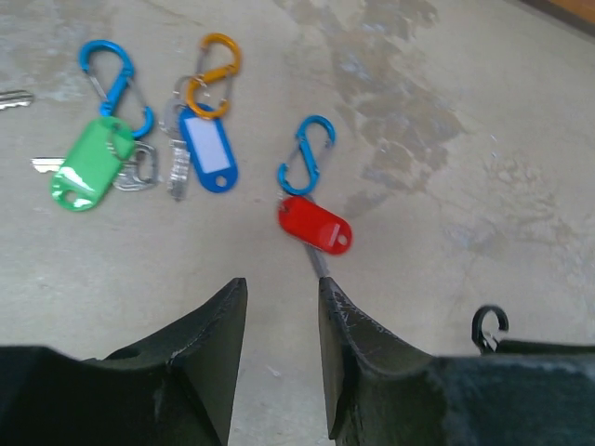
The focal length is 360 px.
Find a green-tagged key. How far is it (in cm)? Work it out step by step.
Location: (81, 181)
Edges: (63, 207), (122, 121)
Span in pixels = √((122 − 63)² + (207 − 121)²) = 104 px
Actual span ≈ 4.9 cm
Depth = focal length × actual span ÷ span in pixels = 360 × 4.9 ÷ 104 = 17.0 cm
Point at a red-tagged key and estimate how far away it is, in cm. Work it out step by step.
Location: (309, 222)
Edges: (306, 241), (324, 209)
Span in pixels = √((324 − 306)² + (241 − 209)²) = 37 px
Actual span ≈ 2.1 cm
Depth = focal length × actual span ÷ span in pixels = 360 × 2.1 ÷ 37 = 20.4 cm
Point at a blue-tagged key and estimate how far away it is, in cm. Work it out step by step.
Location: (205, 137)
Edges: (196, 116), (225, 190)
Span in pixels = √((225 − 196)² + (190 − 116)²) = 79 px
Actual span ≈ 4.2 cm
Depth = focal length × actual span ÷ span in pixels = 360 × 4.2 ÷ 79 = 19.1 cm
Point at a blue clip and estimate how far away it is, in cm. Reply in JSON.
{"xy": [110, 98], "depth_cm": 17.3}
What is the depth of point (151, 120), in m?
0.179
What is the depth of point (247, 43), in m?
0.207
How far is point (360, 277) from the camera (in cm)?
21.6
